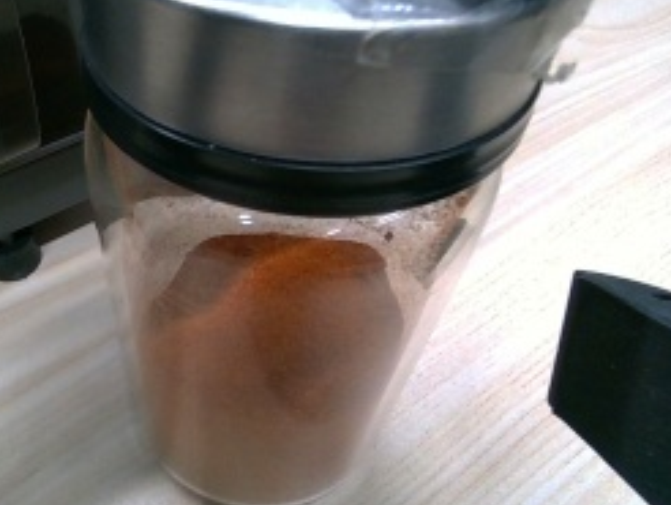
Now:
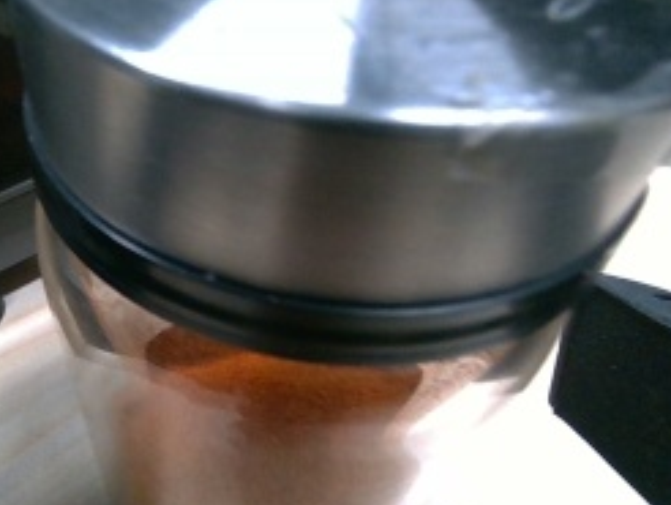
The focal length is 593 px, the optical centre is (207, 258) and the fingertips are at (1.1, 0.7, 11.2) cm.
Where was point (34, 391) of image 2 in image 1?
[68, 323]
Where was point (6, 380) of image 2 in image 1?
[44, 314]
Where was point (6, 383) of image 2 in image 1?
[45, 316]
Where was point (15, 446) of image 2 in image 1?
[50, 368]
